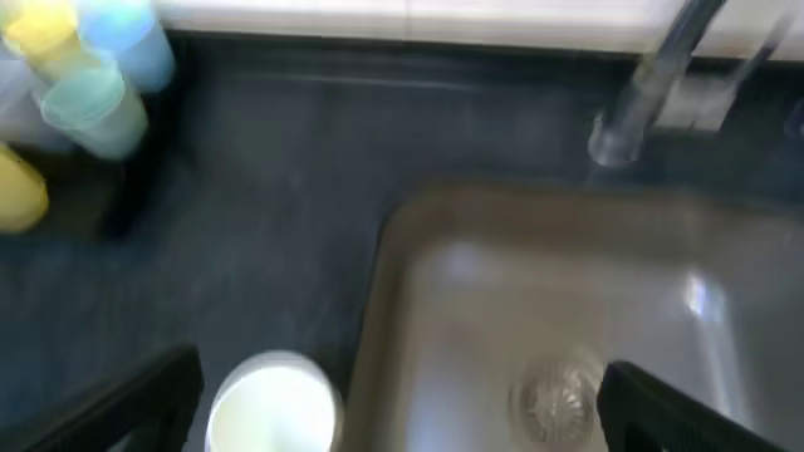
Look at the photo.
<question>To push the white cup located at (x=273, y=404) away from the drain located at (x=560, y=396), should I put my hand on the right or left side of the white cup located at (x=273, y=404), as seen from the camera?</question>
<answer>right</answer>
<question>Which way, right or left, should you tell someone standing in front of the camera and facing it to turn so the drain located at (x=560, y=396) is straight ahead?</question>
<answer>left</answer>
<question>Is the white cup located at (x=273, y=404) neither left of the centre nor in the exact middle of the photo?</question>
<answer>no</answer>
